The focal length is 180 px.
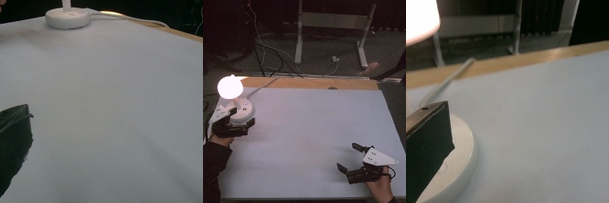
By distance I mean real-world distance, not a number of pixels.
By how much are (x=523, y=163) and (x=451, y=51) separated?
1811 millimetres

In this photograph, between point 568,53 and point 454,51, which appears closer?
point 568,53

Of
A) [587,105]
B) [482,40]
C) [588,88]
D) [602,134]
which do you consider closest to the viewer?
[602,134]

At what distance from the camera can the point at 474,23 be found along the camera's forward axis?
1549mm

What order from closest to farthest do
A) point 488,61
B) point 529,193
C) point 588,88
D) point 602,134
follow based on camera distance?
point 529,193
point 602,134
point 588,88
point 488,61

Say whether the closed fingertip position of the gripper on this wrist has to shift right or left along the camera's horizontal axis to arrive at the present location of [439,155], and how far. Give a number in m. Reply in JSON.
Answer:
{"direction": "left", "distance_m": 0.049}

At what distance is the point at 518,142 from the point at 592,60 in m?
0.328

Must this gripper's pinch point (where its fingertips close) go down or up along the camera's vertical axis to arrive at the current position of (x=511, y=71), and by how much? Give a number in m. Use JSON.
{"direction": "up", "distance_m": 0.068}

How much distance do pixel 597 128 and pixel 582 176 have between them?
8.9 cm

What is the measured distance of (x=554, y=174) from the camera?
7.80 inches

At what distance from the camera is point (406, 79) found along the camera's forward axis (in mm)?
357

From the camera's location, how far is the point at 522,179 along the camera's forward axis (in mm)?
193

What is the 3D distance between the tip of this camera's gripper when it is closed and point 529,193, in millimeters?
109

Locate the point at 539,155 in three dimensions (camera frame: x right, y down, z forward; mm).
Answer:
(38, 65, 217)

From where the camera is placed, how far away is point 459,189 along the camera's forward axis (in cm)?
17.4

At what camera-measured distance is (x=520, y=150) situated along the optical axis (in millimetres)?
223

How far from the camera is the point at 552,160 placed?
0.212 m

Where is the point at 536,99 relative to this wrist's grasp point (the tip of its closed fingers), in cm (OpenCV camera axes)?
(3.0, -1.1, 19.3)

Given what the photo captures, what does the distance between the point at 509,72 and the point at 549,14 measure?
7.053 ft

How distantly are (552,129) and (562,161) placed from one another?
5.2cm

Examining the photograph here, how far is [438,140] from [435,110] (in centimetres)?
1.3

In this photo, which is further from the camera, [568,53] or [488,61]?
[568,53]

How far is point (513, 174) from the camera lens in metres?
0.197

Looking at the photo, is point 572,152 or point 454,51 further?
point 454,51

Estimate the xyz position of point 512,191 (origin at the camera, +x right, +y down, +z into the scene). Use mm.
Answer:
(5, 90, 183)

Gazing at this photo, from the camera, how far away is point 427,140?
2.95 inches

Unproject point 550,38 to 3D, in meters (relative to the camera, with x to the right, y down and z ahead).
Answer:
(0.547, -0.803, 2.297)
